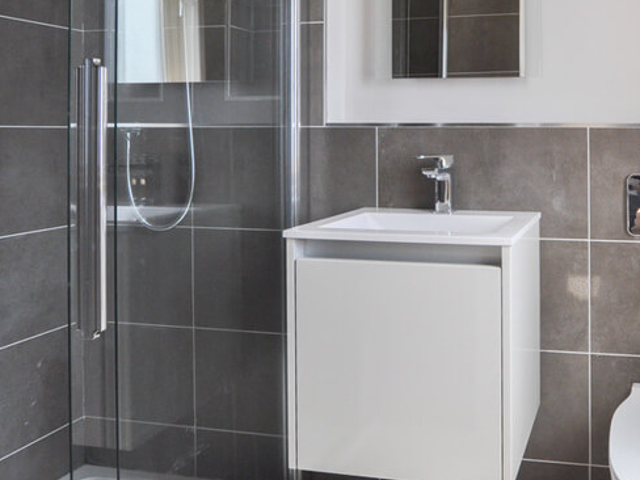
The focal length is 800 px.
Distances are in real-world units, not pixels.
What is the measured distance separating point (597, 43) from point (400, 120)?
1.93ft

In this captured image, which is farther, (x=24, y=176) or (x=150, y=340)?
(x=24, y=176)

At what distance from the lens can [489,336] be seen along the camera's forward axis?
1.70 meters

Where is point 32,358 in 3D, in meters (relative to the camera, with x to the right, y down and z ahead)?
(-0.81, 0.33, 2.32)

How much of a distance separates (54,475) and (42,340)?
15.6 inches

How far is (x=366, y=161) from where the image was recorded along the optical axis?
7.65 feet

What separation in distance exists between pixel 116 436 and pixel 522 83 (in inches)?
56.4

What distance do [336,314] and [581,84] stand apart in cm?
98

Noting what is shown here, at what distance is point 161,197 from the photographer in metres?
1.55

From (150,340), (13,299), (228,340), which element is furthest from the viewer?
(13,299)

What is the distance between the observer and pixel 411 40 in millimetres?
2262

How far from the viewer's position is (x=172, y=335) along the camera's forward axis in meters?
1.61

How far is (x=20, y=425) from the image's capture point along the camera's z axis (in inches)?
90.1

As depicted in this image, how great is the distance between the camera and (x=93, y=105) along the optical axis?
1352mm

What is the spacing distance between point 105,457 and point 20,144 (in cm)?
113

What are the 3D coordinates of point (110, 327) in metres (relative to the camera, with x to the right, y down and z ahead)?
(-0.36, 0.15, 1.42)

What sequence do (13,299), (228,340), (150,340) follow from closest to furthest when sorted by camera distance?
(150,340)
(228,340)
(13,299)

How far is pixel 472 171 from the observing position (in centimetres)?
224

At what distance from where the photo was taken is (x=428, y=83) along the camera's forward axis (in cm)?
229

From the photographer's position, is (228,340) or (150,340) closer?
(150,340)

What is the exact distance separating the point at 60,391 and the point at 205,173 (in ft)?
3.52

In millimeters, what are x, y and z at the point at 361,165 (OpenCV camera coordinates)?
(122, -218, 2338)
